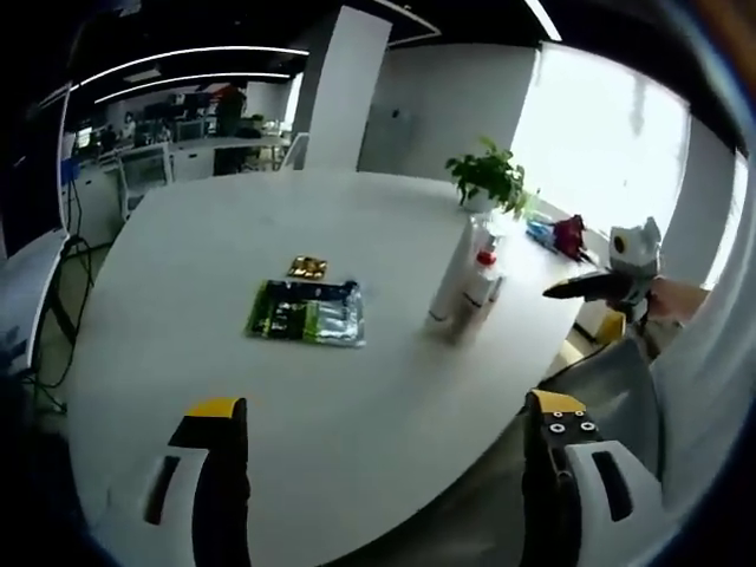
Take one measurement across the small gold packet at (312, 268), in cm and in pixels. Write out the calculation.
Physical span: about 6.6 cm
Edges: (289, 268), (326, 268)
Span in the image = 326 - 289 = 37 px
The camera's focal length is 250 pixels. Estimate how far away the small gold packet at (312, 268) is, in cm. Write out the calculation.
Distance from the camera = focal length * physical span / span in the image = 250 * 6.6 / 37 = 44.6 cm
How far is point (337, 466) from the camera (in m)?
0.187
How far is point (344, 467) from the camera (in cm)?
18.7
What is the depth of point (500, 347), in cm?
36.7
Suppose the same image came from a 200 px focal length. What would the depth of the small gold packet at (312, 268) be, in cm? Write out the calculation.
Distance from the camera = focal length * physical span / span in the image = 200 * 6.6 / 37 = 35.7 cm
